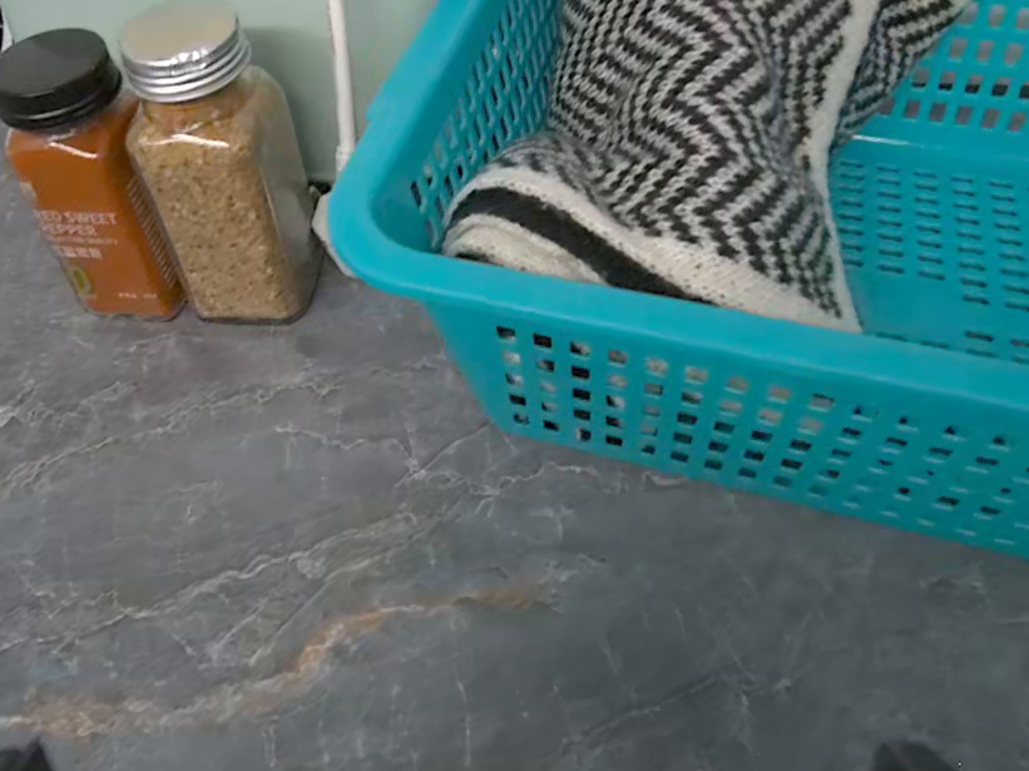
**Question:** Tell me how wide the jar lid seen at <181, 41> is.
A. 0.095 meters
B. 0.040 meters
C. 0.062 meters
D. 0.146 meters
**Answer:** B.

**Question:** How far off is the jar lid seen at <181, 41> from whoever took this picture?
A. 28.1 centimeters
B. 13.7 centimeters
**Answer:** A.

